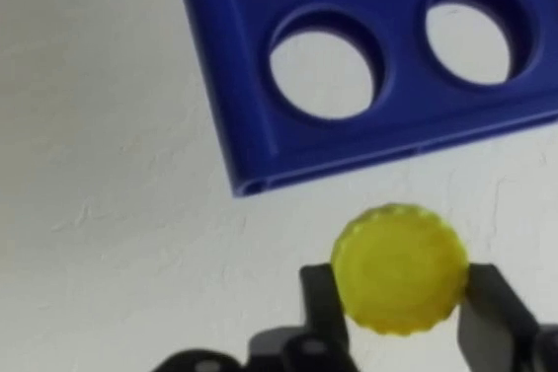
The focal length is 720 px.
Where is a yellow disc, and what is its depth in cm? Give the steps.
Position in the image: (401, 263)
Opposite edges: (383, 206), (419, 331)
Size in pixels = sqrt((419 - 383)^2 + (331 - 206)^2) = 130 px
True size: about 2.9 cm
Depth = focal length * true size / size in pixels = 720 * 2.9 / 130 = 16.1 cm
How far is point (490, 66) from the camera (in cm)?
41.4
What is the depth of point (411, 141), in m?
0.147
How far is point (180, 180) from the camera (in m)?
0.361
